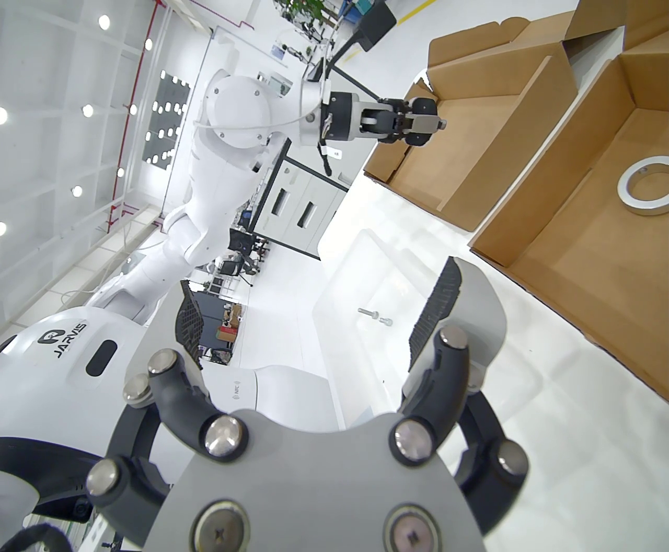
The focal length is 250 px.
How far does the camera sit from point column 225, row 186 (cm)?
Approx. 36.4 cm
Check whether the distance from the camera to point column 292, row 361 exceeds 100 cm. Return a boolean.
True
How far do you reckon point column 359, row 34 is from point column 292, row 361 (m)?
Approx. 2.562 m
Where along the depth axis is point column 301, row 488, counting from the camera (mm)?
Approx. 52 mm
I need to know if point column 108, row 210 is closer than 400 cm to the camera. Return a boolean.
False
